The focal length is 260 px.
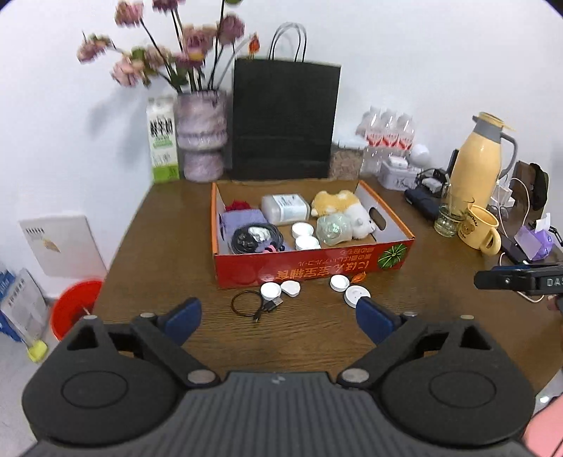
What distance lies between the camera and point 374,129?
71.5 centimetres

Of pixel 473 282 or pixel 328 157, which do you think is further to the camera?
pixel 328 157

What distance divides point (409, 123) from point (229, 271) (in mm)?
733

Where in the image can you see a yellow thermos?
[478,158]

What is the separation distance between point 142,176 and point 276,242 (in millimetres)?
558

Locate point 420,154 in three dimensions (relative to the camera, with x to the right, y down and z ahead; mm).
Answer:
(461, -266, 743)

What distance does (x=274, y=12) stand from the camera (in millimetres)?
505

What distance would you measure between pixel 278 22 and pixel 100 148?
0.654m

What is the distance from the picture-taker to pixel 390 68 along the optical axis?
622 millimetres

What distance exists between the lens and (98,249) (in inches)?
34.76

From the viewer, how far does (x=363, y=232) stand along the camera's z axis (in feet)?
1.608

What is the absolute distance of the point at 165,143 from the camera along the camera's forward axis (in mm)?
606

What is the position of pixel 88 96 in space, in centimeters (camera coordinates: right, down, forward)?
(-58.2, -42.2, 55.5)

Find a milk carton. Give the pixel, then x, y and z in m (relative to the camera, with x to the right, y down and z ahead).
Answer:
[162, 140], at (-0.305, -0.244, 0.599)

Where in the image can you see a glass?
(447, 221)

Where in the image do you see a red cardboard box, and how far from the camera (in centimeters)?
[309, 267], 38.9 centimeters

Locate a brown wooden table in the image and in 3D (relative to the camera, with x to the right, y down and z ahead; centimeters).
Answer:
[169, 225], at (-23.0, -2.1, 51.0)

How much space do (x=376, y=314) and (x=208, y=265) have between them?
1.166 ft

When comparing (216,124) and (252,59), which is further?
(216,124)

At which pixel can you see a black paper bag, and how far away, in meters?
(285,119), 0.604 meters

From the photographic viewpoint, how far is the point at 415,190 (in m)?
0.684

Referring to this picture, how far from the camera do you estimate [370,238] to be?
0.514 meters

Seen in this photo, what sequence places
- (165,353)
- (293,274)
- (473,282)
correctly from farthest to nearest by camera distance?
(473,282) > (293,274) > (165,353)
